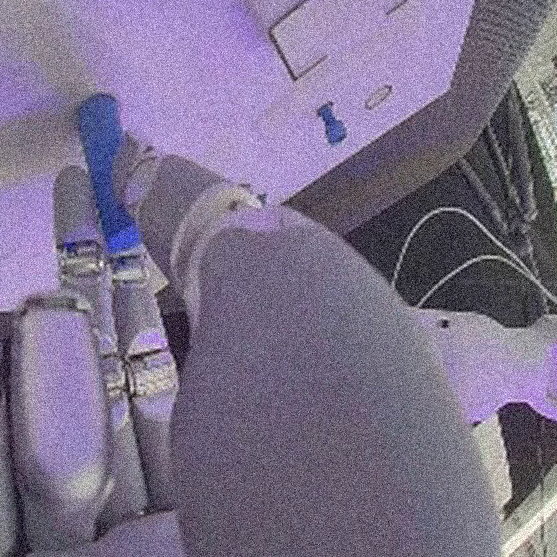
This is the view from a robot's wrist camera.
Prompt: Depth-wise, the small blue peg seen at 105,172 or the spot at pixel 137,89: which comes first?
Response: the small blue peg seen at 105,172

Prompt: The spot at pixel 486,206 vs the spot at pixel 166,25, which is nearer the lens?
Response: the spot at pixel 166,25

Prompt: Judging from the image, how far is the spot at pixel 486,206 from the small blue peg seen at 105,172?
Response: 31.9 inches

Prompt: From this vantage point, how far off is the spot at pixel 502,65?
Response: 13.2 inches

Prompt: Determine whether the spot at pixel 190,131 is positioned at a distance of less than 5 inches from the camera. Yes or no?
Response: no

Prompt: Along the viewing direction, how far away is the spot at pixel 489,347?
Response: 16.1 inches

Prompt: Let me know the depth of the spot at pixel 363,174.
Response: 17.6 inches

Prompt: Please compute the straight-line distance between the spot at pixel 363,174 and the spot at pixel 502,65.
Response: 7.7 inches

